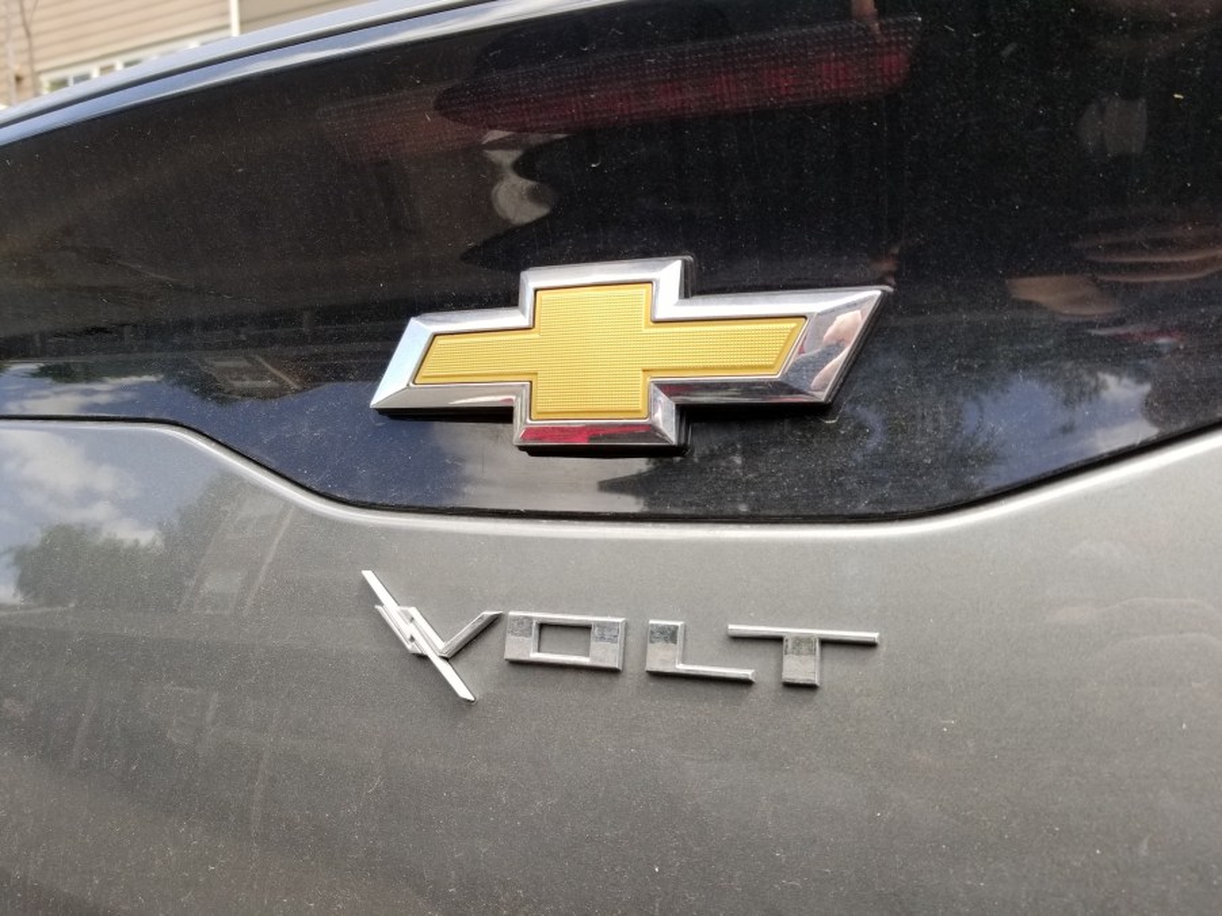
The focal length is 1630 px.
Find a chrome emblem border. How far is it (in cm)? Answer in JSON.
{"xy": [659, 388], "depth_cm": 55.4}
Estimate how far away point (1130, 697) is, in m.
0.489
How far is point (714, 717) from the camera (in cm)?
53.0
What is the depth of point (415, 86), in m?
0.607
